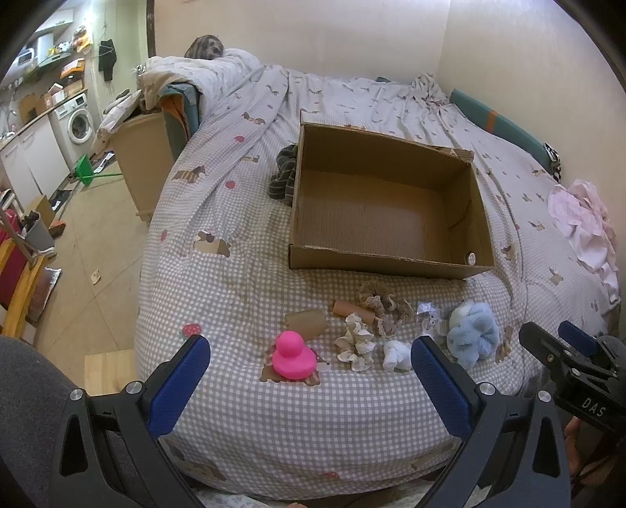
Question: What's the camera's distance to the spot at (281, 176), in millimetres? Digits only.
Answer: 404

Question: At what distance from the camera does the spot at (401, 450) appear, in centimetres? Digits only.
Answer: 18.7

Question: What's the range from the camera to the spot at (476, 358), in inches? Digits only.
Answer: 9.2

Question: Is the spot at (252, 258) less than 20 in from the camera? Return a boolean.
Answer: True

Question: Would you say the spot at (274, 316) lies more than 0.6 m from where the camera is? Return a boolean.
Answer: False

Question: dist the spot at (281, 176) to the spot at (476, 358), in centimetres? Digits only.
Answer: 41.5

